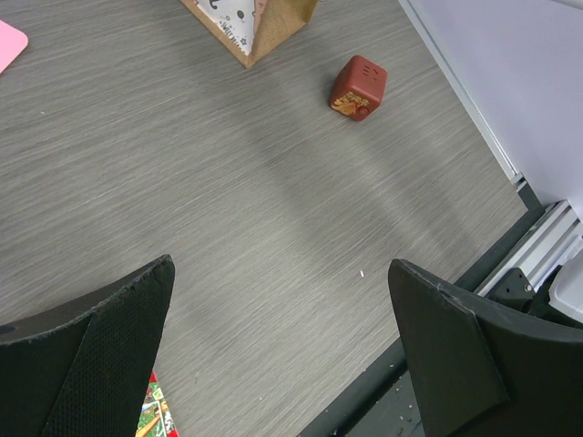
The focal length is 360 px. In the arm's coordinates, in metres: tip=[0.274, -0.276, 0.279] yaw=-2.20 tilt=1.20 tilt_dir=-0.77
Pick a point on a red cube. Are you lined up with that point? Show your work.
Red cube: at (359, 86)
Going straight down, the gripper lands at: (199, 303)
Error right in the image ≈ 0.171 m
Error up in the image ≈ 0.274 m
Image right, in the arm's axes = (cos(yaw), sin(yaw)) = (cos(-2.20), sin(-2.20)) = (-0.589, -0.808)
Image up, in the arm's axes = (-sin(yaw), cos(yaw)) = (0.808, -0.589)
Move = error right · image right + error up · image up = 0.171 · (-0.589, -0.808) + 0.274 · (0.808, -0.589) = (0.121, -0.300) m
Goal = tip + move = (0.274, -0.276) + (0.121, -0.300) = (0.395, -0.576) m
Distance to move = √(0.121² + (-0.300)²) = 0.323 m
Lined up (within 0.02 m)? 0.323 ≥ 0.02, so no
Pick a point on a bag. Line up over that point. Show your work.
Bag: at (251, 27)
Going straight down, the gripper lands at: (199, 303)
Error right in the image ≈ 0.031 m
Error up in the image ≈ 0.336 m
Image right, in the arm's axes = (cos(yaw), sin(yaw)) = (cos(-2.20), sin(-2.20)) = (-0.589, -0.808)
Image up, in the arm's axes = (-sin(yaw), cos(yaw)) = (0.808, -0.589)
Move = error right · image right + error up · image up = 0.031 · (-0.589, -0.808) + 0.336 · (0.808, -0.589) = (0.253, -0.223) m
Goal = tip + move = (0.274, -0.276) + (0.253, -0.223) = (0.527, -0.499) m
Distance to move = √(0.253² + (-0.223)²) = 0.337 m
Lined up to begin with (within 0.02 m)? 0.337 ≥ 0.02, so no
